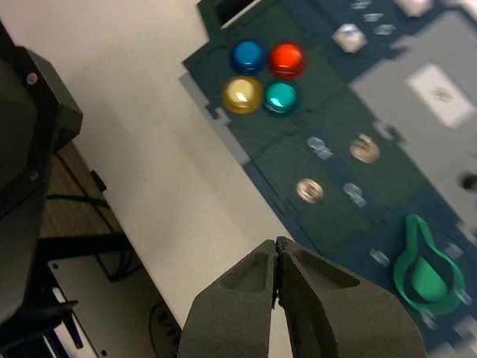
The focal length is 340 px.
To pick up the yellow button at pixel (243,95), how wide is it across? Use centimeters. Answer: ~3.1 cm
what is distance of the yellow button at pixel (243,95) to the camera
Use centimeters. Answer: ~28.1 cm
